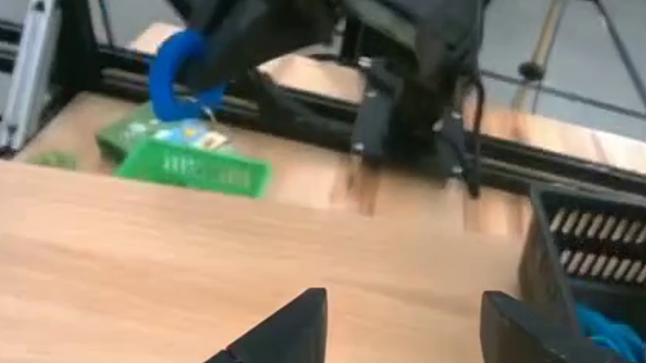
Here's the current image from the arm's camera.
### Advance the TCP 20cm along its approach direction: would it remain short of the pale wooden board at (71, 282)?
No.

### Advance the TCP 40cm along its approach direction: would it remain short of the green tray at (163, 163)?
No.

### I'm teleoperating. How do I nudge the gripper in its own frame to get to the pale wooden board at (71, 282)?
14.0cm left, 4.5cm down, 9.9cm forward.

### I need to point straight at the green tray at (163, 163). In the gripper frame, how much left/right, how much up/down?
19.3cm left, 5.2cm down.

